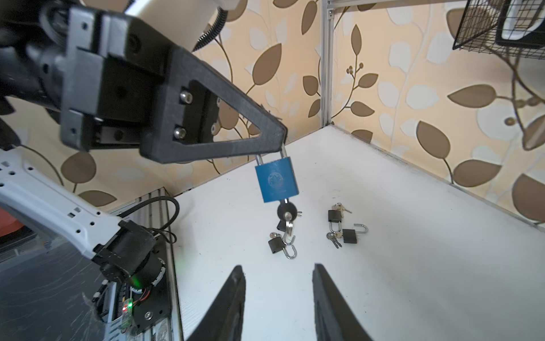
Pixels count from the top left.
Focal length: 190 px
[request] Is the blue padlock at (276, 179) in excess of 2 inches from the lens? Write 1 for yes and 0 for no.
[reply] 1
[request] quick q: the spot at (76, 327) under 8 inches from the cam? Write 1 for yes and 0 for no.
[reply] 0
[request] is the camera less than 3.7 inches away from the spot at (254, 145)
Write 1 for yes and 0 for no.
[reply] 0
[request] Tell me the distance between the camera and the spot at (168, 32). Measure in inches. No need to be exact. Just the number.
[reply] 5
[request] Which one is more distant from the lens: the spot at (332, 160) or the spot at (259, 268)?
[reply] spot at (332, 160)
